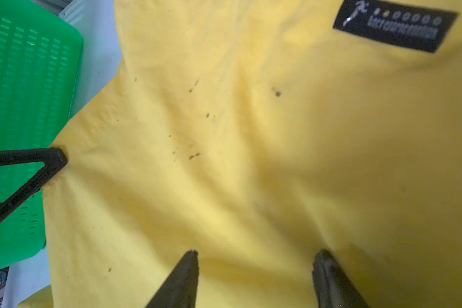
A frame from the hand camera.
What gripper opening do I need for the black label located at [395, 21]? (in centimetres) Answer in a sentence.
The real-world width of the black label located at [395, 21] is close to 1.5cm.
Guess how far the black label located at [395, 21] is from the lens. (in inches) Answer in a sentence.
The camera sees the black label located at [395, 21] at a depth of 3.6in.
